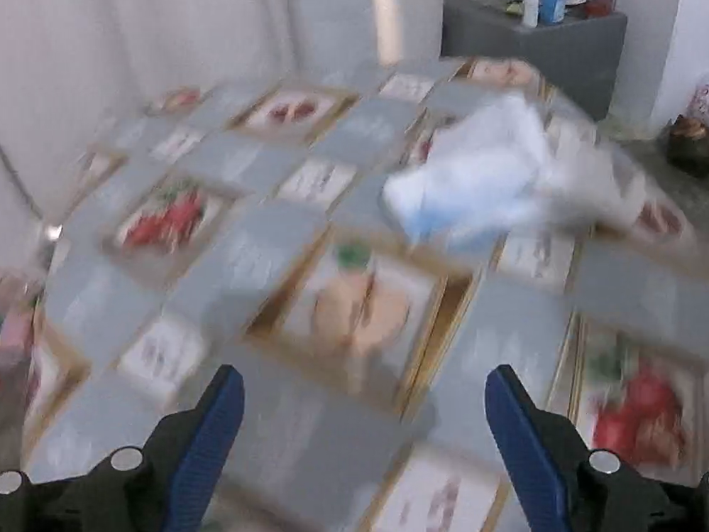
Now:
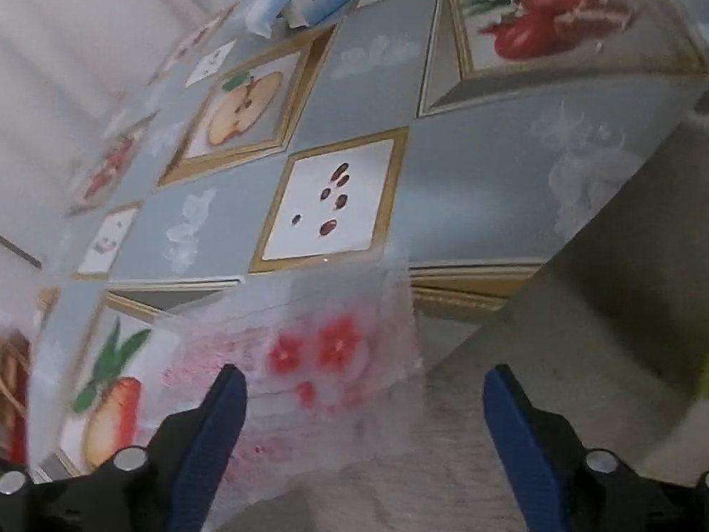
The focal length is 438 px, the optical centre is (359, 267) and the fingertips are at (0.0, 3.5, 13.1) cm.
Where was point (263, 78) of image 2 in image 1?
[388, 291]
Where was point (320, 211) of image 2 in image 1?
[429, 514]
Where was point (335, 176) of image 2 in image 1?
[447, 485]
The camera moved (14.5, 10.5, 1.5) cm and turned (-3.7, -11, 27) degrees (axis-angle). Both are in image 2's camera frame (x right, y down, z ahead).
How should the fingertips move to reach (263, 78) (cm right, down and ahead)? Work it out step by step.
Same point in image 1: (388, 291)
Lens distortion: large, but it mostly cancels out here
With the camera's turn undone = (388, 291) rotated by (3.7, 11, -27) degrees = (473, 228)
Shift in x = 473 - 263 = 210 px
Pixels from centre = 473 - 359 = 114 px
Depth = (focal length × move right - pixels from centre × move ahead) / shift = (438 × 14.5 - 114 × 1.5) / 210 = (6351 - 171) / 210 = 6180 / 210 = 29.4 cm
Right of the camera ≈ -7.0 cm
Down from the camera ≈ -13.9 cm
Offset = (right, down, depth) - fingertips = (-7.0, -13.9, 29.4) - (0.0, 3.5, 13.1) = (-7.0, -17.4, 16.3) cm
Between the fingers? no
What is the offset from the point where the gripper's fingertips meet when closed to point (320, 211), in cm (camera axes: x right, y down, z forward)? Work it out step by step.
Same point in image 1: (429, 514)
Lens distortion: too large to triangulate
Depth ≈ 18.1 cm
Right of the camera = (x - centre x) × depth / focal length = (320 - 359) × 18.1 / 438 = -1.6 cm
Down from the camera = (y - centre y) × depth / focal length = (211 - 267) × 18.1 / 438 = -2.3 cm
Offset = (right, down, depth) - fingertips = (-1.6, -2.3, 18.1) - (0.0, 3.5, 13.1) = (-1.6, -5.8, 5.0) cm
Between the fingers? no
